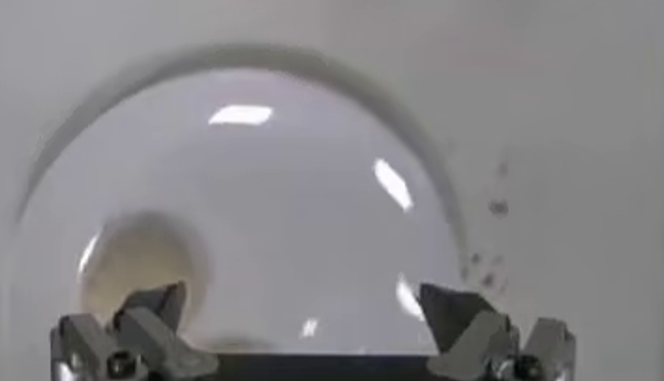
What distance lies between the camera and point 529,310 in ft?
1.576

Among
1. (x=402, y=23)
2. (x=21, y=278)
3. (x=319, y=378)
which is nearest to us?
(x=319, y=378)

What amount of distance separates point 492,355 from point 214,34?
0.324m

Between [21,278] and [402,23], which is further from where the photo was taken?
[402,23]

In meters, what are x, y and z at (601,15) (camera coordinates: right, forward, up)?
(0.205, 0.483, 0.135)

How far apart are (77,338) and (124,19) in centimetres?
31.3

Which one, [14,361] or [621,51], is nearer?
[14,361]

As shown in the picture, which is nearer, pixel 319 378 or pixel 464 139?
pixel 319 378

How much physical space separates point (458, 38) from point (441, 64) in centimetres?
2.4

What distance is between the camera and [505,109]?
0.471 m

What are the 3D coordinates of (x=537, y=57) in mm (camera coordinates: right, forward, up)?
(154, 474, 101)

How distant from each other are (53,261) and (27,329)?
50 mm

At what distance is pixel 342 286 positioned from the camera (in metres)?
0.449

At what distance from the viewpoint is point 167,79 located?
421 millimetres

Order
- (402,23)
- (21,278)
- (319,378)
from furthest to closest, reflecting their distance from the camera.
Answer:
(402,23)
(21,278)
(319,378)

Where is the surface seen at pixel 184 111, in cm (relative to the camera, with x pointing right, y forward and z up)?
(-10.1, 40.7, 5.3)

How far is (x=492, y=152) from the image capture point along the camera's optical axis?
0.470 metres

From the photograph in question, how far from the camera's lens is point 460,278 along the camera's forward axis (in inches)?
18.49

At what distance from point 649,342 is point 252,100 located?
356 mm

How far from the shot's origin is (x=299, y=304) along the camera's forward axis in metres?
0.445

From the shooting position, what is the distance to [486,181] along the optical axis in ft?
1.543

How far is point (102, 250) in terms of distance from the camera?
0.413 m

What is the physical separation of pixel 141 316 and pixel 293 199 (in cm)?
26.8
